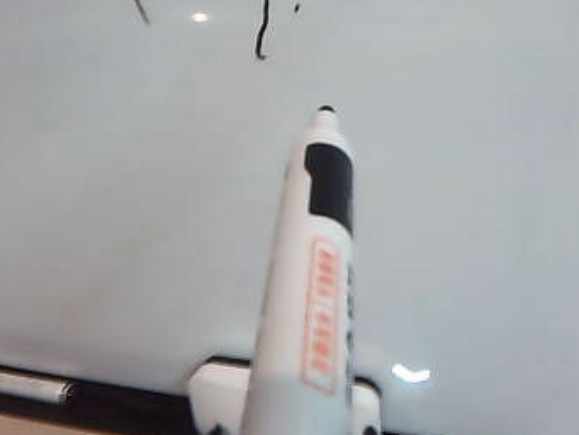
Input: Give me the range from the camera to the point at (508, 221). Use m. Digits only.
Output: 0.413
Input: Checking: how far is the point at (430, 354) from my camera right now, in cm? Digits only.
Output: 48.4
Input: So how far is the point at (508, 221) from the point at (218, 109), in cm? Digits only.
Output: 17.2
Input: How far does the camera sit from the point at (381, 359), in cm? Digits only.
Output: 49.9
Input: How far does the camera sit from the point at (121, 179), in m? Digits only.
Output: 0.487
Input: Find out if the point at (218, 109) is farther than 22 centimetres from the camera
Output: Yep.
